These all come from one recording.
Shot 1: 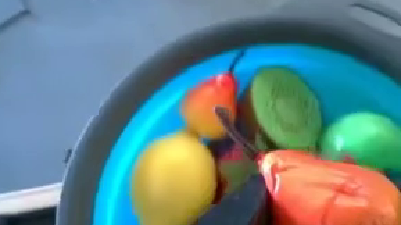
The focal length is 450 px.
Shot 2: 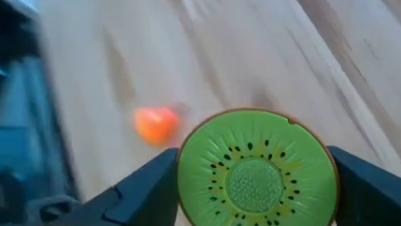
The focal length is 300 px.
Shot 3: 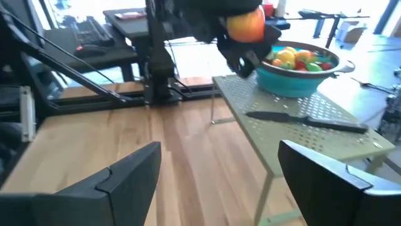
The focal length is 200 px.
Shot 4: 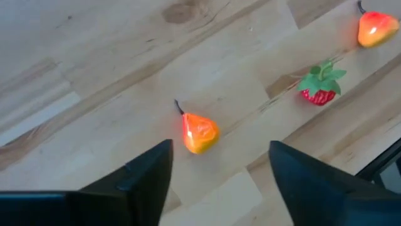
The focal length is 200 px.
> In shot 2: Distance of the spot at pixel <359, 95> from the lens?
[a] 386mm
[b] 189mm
b
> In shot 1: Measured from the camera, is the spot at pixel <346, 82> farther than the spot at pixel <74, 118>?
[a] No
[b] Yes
a
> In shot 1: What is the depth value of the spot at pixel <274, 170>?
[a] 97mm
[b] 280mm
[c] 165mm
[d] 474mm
a
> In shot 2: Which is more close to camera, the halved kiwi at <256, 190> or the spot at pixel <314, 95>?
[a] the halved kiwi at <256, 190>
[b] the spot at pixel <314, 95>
a
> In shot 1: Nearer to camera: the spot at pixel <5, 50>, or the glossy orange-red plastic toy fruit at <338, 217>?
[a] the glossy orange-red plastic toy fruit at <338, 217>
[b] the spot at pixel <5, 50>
a
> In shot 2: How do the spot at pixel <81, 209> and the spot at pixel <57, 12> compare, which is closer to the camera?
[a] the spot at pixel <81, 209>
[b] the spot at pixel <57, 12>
a
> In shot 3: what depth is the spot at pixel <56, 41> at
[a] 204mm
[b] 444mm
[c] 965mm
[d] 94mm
c
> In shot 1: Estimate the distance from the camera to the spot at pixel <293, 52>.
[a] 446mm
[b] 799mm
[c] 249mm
c
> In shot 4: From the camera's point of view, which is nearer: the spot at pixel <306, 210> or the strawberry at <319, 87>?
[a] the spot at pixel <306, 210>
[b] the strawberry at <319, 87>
a
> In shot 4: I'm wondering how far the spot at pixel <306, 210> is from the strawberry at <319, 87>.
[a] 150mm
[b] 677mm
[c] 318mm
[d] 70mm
a
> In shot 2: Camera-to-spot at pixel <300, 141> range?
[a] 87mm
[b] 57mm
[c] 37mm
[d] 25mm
a
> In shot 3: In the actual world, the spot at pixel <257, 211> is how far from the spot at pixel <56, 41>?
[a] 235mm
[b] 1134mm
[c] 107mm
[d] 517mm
b
